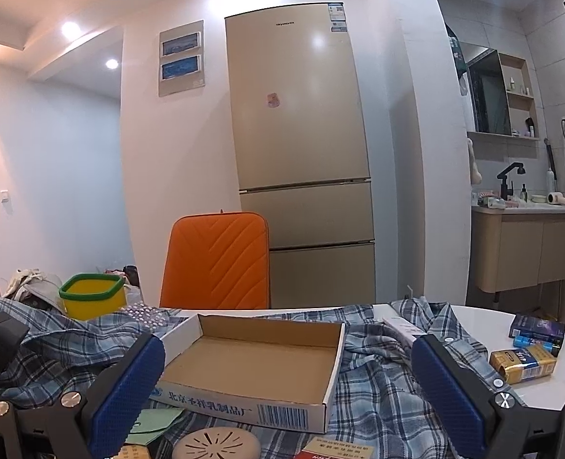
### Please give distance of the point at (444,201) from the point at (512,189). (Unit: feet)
2.6 feet

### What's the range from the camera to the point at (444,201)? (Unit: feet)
3.8 feet

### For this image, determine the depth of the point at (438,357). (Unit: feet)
0.3 feet

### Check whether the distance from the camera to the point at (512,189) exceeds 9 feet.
no

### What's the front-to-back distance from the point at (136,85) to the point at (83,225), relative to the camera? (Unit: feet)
3.2 feet

